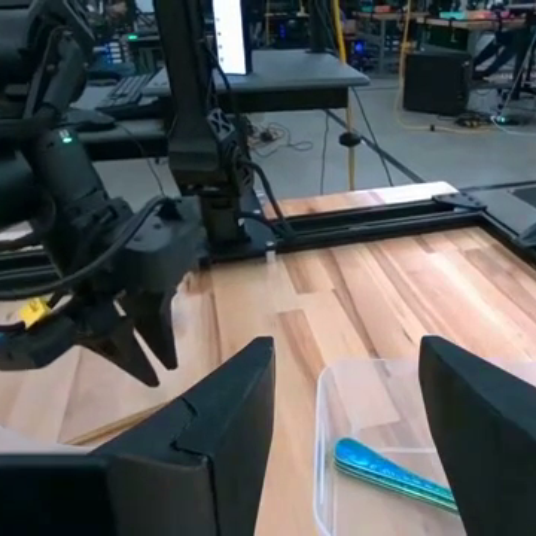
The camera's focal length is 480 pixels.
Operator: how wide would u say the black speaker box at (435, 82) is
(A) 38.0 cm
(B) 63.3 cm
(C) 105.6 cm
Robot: (B)
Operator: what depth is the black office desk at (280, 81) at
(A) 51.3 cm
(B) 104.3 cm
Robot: (B)
